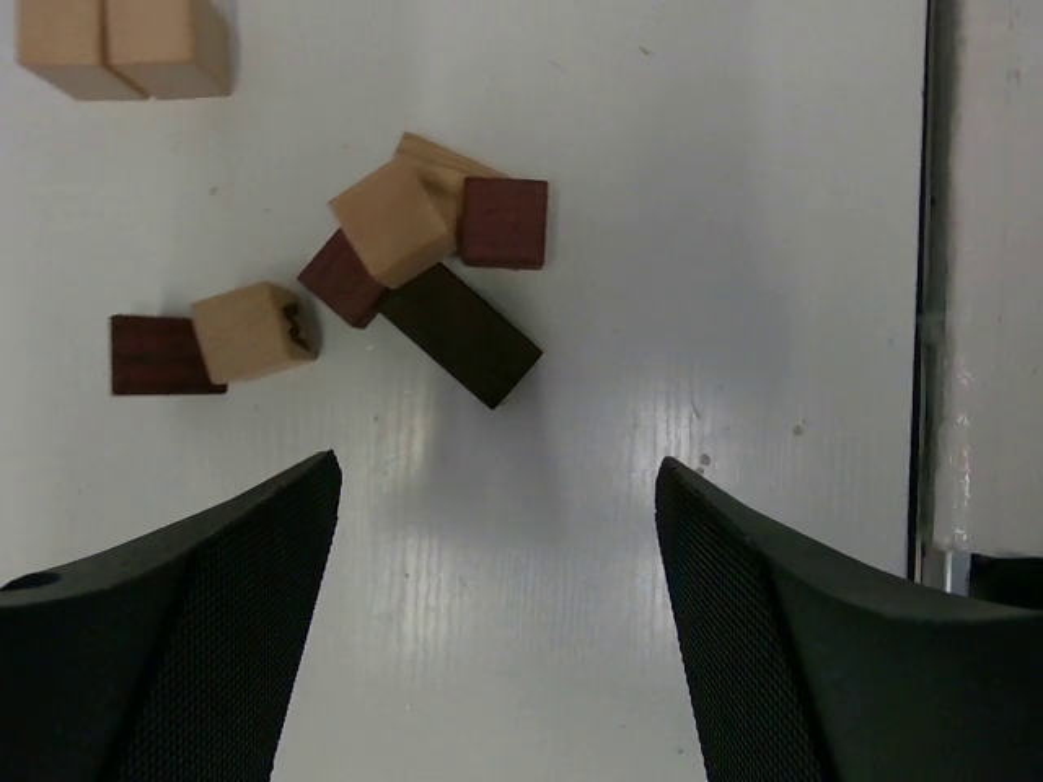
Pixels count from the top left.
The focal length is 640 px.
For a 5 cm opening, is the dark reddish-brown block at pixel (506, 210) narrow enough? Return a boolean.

true

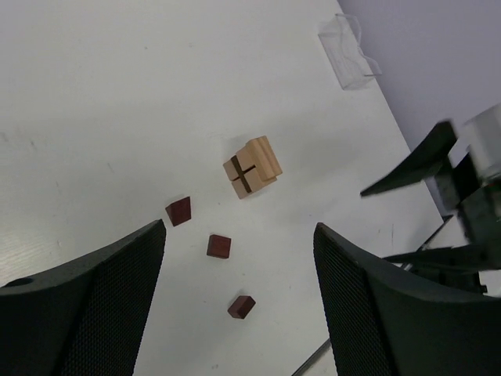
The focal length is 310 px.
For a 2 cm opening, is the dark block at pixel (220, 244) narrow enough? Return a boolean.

false

